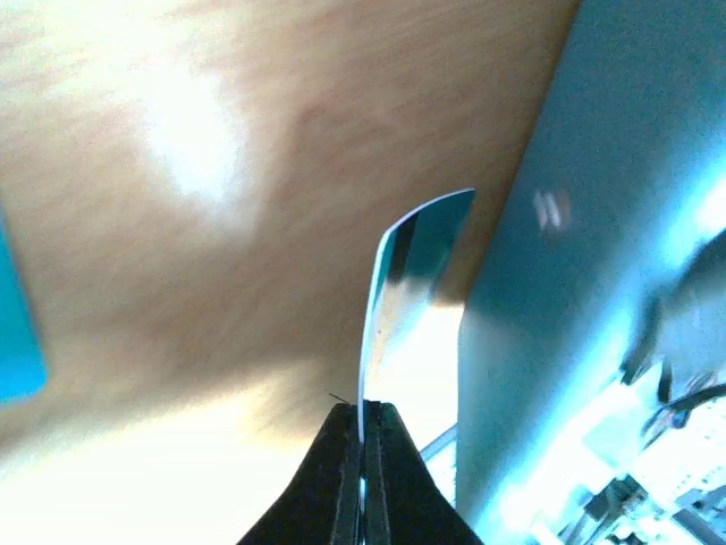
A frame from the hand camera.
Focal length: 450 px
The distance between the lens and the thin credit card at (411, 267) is 11 cm.
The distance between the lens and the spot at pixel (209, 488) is 11 cm.
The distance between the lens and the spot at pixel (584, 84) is 9 cm.
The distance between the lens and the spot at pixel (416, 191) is 10 cm.
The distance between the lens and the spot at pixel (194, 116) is 6 cm.
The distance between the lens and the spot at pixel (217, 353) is 9 cm.
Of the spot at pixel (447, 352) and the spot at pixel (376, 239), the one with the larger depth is the spot at pixel (447, 352).
